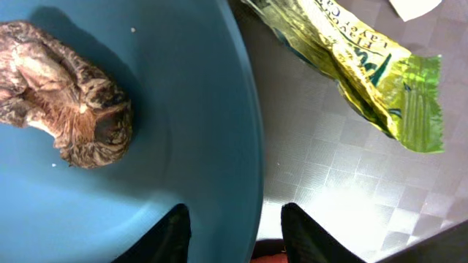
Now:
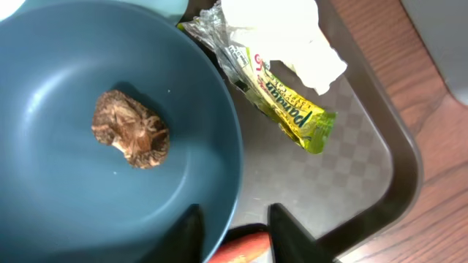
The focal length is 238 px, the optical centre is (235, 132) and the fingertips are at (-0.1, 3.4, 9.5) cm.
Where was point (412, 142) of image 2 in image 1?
out of view
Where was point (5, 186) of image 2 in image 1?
out of view
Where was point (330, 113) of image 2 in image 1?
[426, 58]
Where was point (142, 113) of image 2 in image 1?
[76, 72]
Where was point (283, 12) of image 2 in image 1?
out of view
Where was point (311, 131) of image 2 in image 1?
[398, 97]
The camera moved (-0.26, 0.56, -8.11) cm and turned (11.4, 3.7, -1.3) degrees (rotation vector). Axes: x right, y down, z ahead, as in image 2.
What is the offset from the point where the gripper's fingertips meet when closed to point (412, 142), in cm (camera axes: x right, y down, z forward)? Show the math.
In image 1: out of view, so can't triangulate
Depth ≈ 18.5 cm
Right of the camera = (x - centre x) · depth / focal length = (412 - 235) · 18.5 / 238 = 13.8 cm
Down from the camera = (y - centre y) · depth / focal length = (142 - 132) · 18.5 / 238 = 0.8 cm
Offset = (right, down, depth) - fingertips = (13.8, 0.8, 18.5) - (-0.1, 3.4, 9.5) = (13.9, -2.6, 9.0) cm
Between the fingers? no
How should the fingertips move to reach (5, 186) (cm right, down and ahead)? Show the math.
In image 1: out of view, so can't triangulate
Depth ≈ 17.4 cm
Right of the camera ≈ -17.0 cm
Down from the camera ≈ 4.0 cm
Offset = (right, down, depth) - fingertips = (-17.0, 4.0, 17.4) - (-0.1, 3.4, 9.5) = (-16.9, 0.6, 7.9) cm
Between the fingers? no
